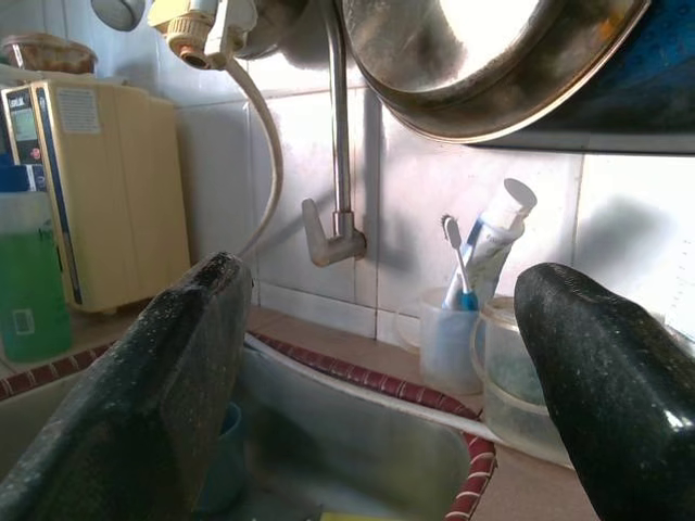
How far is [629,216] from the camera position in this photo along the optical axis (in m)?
0.343

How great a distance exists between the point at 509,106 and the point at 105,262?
1.584ft

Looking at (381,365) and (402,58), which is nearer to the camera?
(402,58)

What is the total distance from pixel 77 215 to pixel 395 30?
40.7 cm

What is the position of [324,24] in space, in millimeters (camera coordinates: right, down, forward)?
(-25, -225, 428)

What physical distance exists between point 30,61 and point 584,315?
752 millimetres

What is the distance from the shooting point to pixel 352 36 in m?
0.386

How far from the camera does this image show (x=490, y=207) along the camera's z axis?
1.069 ft

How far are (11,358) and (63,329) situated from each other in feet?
0.180

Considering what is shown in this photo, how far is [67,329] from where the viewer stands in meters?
0.478

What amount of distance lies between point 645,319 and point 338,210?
0.405 m

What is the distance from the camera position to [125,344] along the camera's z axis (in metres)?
0.063

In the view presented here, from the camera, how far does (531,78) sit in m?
0.305

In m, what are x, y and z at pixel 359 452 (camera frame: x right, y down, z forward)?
(0.010, 0.193, 0.422)

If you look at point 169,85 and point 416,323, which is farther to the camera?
point 169,85

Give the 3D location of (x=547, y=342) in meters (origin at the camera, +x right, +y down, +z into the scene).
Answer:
(0.040, 0.018, 0.087)

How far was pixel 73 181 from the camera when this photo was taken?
1.633ft

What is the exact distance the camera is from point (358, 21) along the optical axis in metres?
0.377

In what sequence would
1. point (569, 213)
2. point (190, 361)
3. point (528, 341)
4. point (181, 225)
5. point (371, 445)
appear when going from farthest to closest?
point (181, 225) > point (371, 445) > point (569, 213) > point (528, 341) > point (190, 361)

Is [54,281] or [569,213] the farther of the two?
[54,281]

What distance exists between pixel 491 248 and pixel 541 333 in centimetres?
25.1

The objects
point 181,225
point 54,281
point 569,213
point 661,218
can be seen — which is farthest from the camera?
point 181,225

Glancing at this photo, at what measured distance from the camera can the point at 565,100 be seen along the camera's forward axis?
29.9 centimetres
